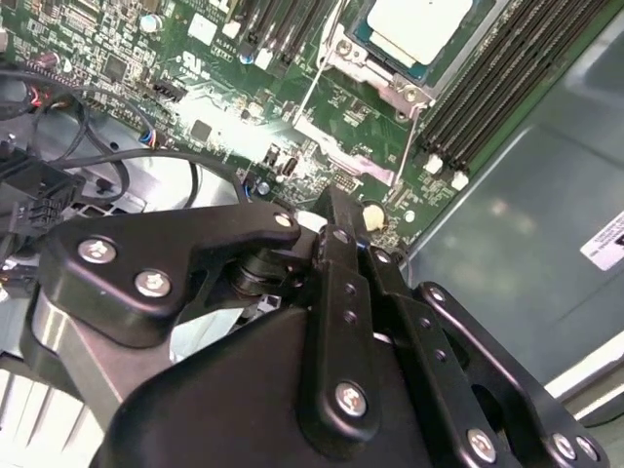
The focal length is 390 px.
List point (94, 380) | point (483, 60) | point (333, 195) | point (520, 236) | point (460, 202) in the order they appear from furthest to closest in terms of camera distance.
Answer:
1. point (460, 202)
2. point (483, 60)
3. point (520, 236)
4. point (333, 195)
5. point (94, 380)

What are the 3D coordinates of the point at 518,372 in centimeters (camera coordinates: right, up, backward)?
(5.4, -3.7, -10.0)

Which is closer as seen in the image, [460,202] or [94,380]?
[94,380]

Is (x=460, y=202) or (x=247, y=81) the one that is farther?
(x=460, y=202)

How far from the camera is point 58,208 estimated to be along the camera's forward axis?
19.6 cm

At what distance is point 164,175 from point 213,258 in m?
0.205

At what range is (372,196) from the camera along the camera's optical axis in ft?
0.865

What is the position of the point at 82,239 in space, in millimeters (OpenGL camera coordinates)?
(-41, -1, -70)

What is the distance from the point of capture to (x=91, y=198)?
10.31 inches

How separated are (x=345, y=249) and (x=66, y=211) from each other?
0.691 feet

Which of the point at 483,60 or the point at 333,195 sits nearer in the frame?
the point at 333,195

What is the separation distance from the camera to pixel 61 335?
69 millimetres

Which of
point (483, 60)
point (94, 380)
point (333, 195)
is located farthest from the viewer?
point (483, 60)

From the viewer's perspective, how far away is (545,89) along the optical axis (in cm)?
22.5

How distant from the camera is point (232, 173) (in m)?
0.243

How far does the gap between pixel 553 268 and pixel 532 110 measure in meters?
0.113

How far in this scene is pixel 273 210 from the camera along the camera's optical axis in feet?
0.385

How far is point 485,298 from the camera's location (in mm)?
192

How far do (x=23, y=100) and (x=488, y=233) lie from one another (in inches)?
11.08

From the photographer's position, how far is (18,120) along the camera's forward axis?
0.777ft

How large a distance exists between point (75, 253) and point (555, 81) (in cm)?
25.9

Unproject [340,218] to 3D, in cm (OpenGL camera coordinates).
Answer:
(1.1, 0.5, -14.4)

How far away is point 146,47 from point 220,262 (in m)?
0.183
